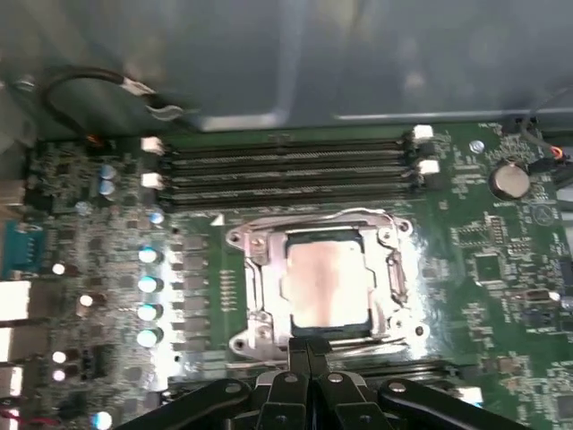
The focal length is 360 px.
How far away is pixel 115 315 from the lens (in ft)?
0.60

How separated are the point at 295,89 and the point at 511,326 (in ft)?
0.56

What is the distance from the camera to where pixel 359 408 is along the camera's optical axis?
9.3 cm

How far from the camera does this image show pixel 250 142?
0.672 feet

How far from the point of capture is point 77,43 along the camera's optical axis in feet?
0.45

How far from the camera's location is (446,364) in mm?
179

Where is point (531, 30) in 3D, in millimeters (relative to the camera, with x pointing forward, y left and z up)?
(145, -102, 77)

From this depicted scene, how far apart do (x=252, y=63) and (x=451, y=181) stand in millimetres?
131

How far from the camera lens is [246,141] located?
0.21 m

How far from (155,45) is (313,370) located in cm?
14.0

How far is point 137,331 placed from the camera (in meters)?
0.18

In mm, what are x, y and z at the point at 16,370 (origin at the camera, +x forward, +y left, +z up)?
(161, 123, -69)

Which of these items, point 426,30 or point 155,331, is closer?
point 426,30

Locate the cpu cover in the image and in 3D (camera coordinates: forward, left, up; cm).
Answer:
(392, 269), at (18.8, -5.7, -2.7)

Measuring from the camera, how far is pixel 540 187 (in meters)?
0.21

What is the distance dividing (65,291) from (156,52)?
12.8 centimetres

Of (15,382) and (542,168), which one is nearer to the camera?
(15,382)

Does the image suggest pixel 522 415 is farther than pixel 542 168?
No
